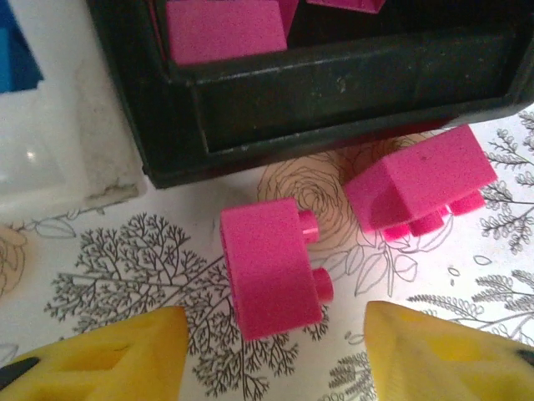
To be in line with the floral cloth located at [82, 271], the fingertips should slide 6 cm left.
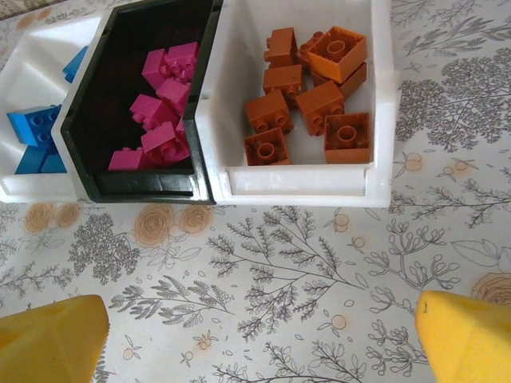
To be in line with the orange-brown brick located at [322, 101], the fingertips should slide 5 cm right.
